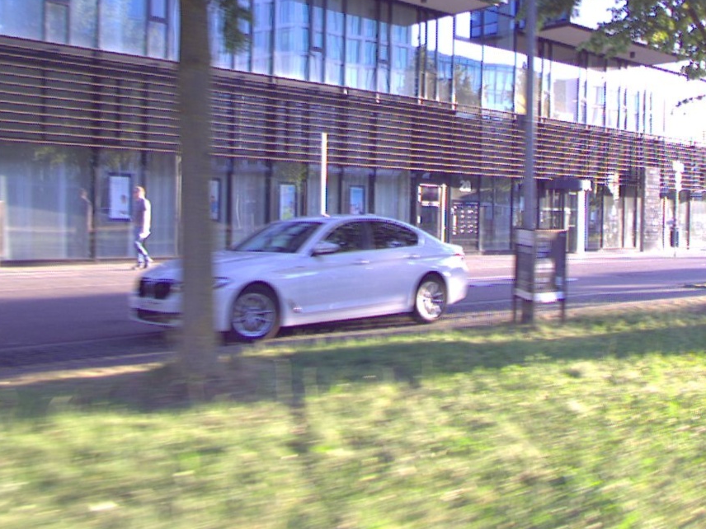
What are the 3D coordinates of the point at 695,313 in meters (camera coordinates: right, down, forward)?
(4.84, 0.66, 11.72)

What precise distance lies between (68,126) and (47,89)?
0.95m

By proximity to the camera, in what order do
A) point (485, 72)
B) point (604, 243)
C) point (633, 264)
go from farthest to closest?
1. point (604, 243)
2. point (485, 72)
3. point (633, 264)

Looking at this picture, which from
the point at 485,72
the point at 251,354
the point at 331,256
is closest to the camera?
the point at 251,354

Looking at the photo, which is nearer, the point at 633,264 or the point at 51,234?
the point at 51,234

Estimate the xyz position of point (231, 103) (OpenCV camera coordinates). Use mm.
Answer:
(-3306, -4223, 22031)

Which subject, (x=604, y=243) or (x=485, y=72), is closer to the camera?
(x=485, y=72)

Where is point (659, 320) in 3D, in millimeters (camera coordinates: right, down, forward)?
(4146, 729, 11205)

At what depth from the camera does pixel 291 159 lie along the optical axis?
24.0 metres

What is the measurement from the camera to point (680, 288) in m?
17.1

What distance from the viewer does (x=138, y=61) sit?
776 inches

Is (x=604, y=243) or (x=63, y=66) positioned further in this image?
(x=604, y=243)

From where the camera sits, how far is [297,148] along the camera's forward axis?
78.8ft

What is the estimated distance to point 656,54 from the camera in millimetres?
34282

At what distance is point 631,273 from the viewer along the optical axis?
2126 cm

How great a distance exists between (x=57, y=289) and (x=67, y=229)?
5.72 metres

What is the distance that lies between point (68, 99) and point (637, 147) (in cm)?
2435

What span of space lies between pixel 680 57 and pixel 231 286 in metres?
11.0

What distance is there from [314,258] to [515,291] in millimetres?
2779

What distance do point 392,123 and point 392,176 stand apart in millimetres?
1677

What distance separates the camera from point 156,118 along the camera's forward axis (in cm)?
2095

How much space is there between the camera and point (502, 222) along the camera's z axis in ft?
101

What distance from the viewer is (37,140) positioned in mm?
18222
